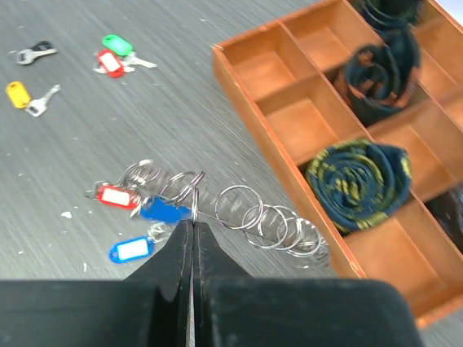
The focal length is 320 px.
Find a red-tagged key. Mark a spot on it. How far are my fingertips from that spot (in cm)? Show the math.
Where the fingertips would meet: at (193, 228), depth: about 14.9 cm
Red-tagged key: at (110, 195), depth: about 36.1 cm
Forward = object depth - fingertip depth = 36.1 - 14.9 = 21.2 cm
Right of the fingertips: about -9.6 cm
Down from the fingertips: about -1.2 cm
Total distance = sqrt(forward^2 + right^2 + down^2) = sqrt(21.2^2 + (-9.6)^2 + (-1.2)^2) = 23.3 cm
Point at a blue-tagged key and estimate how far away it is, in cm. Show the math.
Position in the image: (138, 248)
Edges: (109, 255), (154, 243)
Apparent size = sqrt((154 - 109)^2 + (255 - 243)^2) = 47 px
Real size: about 5.0 cm
Depth = focal length * real size / apparent size = 320 * 5.0 / 47 = 34.0 cm
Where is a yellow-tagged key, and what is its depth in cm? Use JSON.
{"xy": [16, 90], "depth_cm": 42.1}
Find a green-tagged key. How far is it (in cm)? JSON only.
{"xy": [112, 41], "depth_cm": 44.1}
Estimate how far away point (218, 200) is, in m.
0.357
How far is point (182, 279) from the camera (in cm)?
8.1
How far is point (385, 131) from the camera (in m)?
0.350
